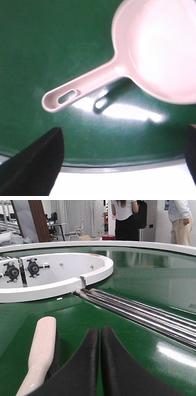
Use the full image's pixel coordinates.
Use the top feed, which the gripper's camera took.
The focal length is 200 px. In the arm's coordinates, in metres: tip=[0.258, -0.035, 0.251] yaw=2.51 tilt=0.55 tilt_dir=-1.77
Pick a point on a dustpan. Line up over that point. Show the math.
Dustpan: pixel (179, 48)
Going straight down, the gripper lands at: (154, 122)
Gap right in the image: about 0.044 m
Gap up in the image: about 0.125 m
Image right, in the arm's axes = (cos(yaw), sin(yaw)) = (cos(2.51), sin(2.51)) = (-0.807, 0.590)
Image up, in the arm's axes = (-sin(yaw), cos(yaw)) = (-0.590, -0.807)
Move = gap right * image right + gap up * image up = 0.044 * (-0.807, 0.590) + 0.125 * (-0.590, -0.807) = (-0.109, -0.075) m
Target = tip + move = (0.258, -0.035) + (-0.109, -0.075) = (0.149, -0.110) m
Distance to move = sqrt((-0.109)^2 + (-0.075)^2) = 0.132 m
Lined up before moving (within 0.02 m)? 0.132 >= 0.02, so no
